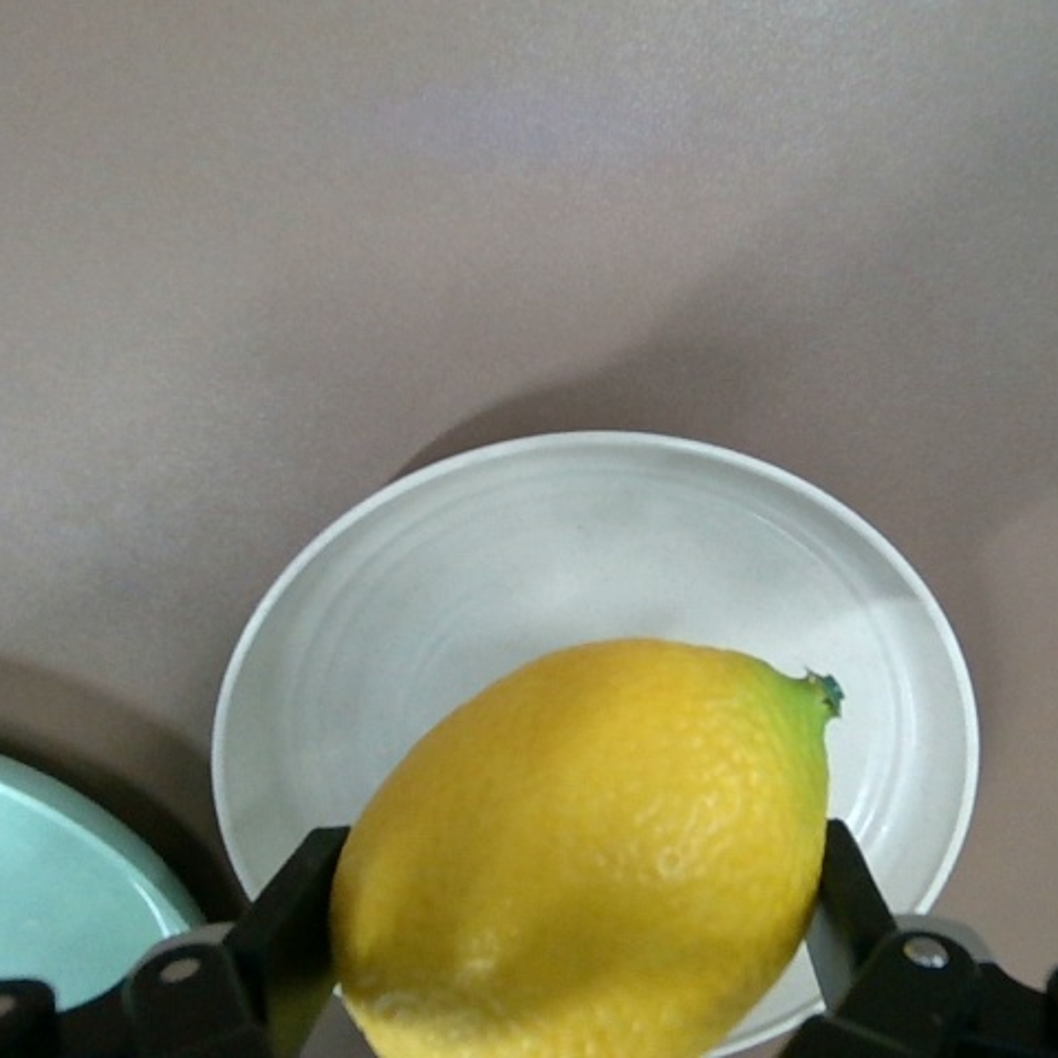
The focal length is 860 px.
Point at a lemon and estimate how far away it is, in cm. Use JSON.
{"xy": [578, 876], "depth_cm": 11.3}
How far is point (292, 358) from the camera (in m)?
0.21
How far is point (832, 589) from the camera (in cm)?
22.3
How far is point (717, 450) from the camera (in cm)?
20.3
